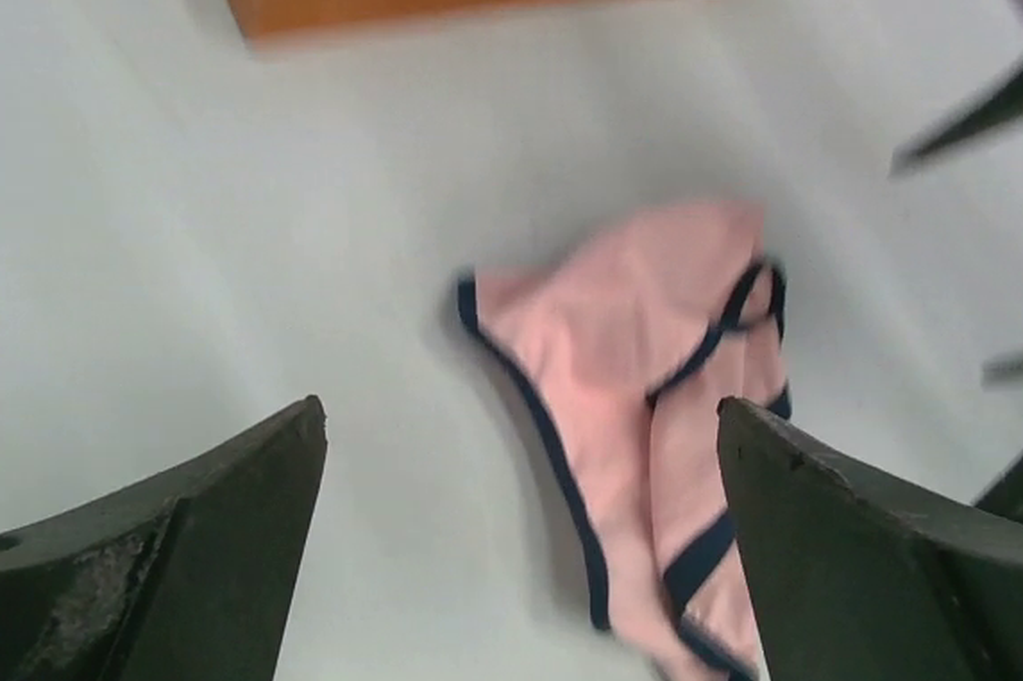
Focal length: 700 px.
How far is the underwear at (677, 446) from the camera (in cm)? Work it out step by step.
Physical span: about 21.0 cm
Edge pixels: (600, 235), (758, 667)
Span in the image = sqrt((758 - 600)^2 + (667 - 235)^2) = 460 px
Depth = focal length * physical span / span in the image = 700 * 21.0 / 460 = 32.0 cm
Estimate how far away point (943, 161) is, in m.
0.468
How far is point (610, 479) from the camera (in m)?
0.308
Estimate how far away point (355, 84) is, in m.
0.317
